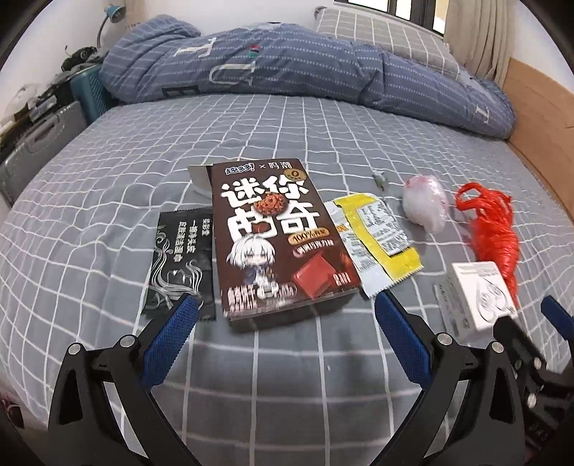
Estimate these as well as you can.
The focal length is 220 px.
Operator: Is the brown cookie box at (277, 240) small enough across to fit a 17 centimetres opening? Write 1 for yes and 0 for no.
Robot: 1
Operator: Judging from the image, how far is the yellow-and-white wrapper at (377, 243) from the brown cookie box at (277, 240)? Roughly is fine.
Robot: ~11 centimetres.
Operator: Who's closer to the camera, the black sachet at (179, 261) or the grey checked sheet at (107, 222)?
Robot: The black sachet.
